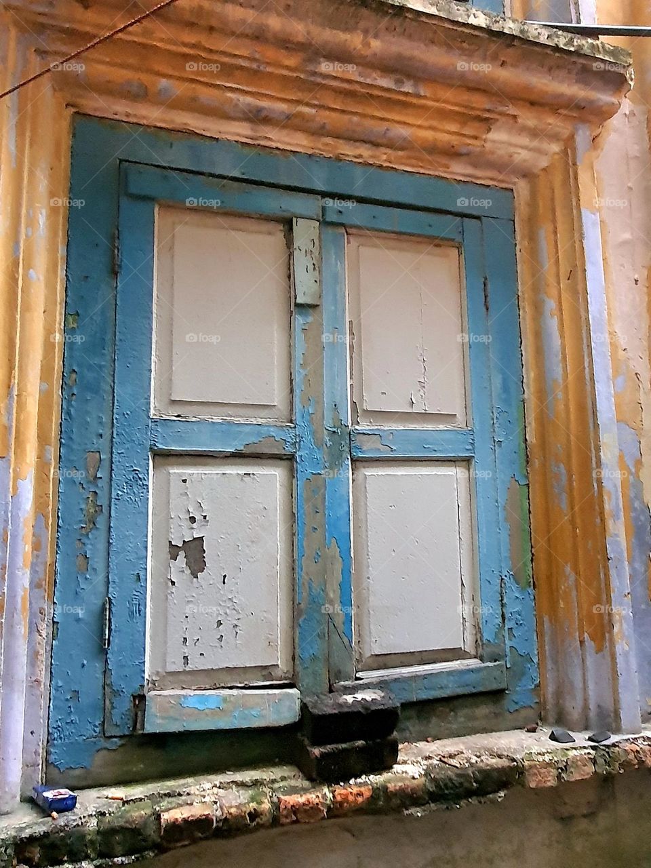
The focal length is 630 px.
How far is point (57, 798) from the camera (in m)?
1.319
